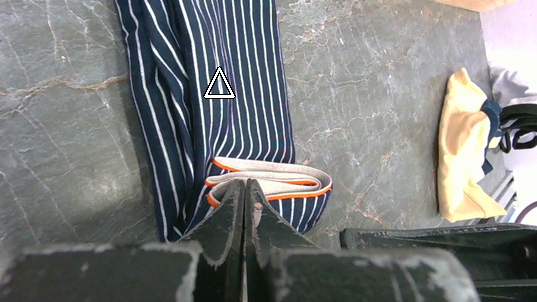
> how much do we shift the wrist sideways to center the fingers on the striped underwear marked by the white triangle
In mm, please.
12 millimeters to the left or so.
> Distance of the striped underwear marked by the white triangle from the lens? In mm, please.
It's about 158 millimeters away.
